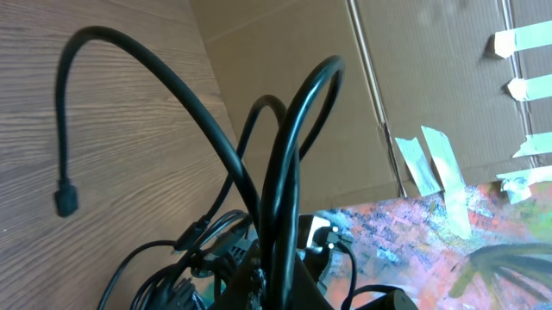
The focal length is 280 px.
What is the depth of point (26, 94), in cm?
38.7
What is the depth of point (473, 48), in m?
0.66
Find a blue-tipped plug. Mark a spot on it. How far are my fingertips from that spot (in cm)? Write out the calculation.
Where the fingertips would meet: pixel (274, 254), depth ~ 9.5 cm
Blue-tipped plug: pixel (65, 196), depth ~ 39.9 cm
Forward = object depth - fingertip depth = 39.9 - 9.5 = 30.4 cm
Right of the fingertips ~ -30.3 cm
Down from the fingertips ~ 2.6 cm
Total distance = sqrt(forward**2 + right**2 + down**2) = sqrt(30.4**2 + (-30.3)**2 + 2.6**2) = 43.0 cm
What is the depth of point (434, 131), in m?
0.73
